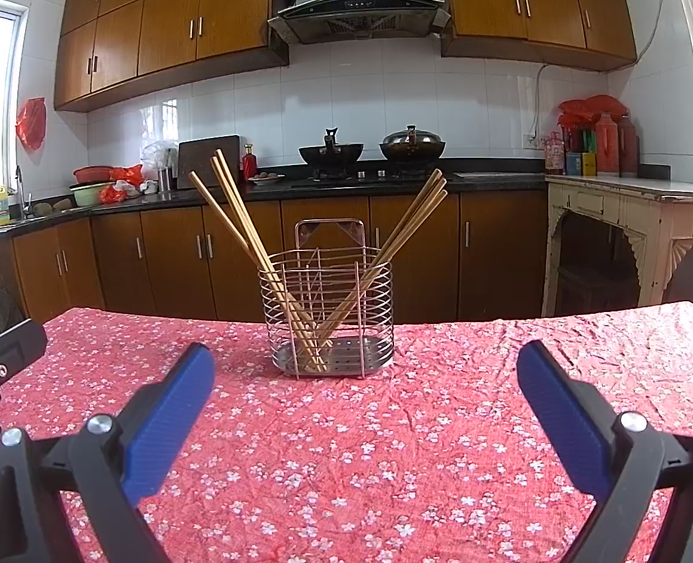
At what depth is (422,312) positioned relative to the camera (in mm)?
1603

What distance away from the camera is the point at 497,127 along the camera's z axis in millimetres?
1806

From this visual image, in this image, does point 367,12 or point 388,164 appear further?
point 388,164

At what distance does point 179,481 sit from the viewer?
250mm

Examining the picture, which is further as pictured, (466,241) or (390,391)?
(466,241)

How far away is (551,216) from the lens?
4.363ft

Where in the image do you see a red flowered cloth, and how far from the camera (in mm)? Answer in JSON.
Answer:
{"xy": [399, 453], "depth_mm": 287}

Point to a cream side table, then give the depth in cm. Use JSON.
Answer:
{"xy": [668, 208], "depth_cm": 60.8}

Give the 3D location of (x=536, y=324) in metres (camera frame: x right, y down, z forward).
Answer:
(0.279, 0.069, 0.493)

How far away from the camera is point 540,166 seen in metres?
1.84

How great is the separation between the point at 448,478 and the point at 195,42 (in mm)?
2026

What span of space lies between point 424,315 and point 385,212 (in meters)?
0.49

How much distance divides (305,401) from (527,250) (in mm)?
1397

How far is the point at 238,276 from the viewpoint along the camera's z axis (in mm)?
1619

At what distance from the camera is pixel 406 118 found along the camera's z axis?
72.87 inches

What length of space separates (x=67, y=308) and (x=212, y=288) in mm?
814

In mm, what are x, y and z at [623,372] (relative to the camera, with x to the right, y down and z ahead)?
(324, 118, 337)

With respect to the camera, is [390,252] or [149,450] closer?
[149,450]

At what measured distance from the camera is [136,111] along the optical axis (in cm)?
198.0

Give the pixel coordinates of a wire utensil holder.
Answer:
[330,300]
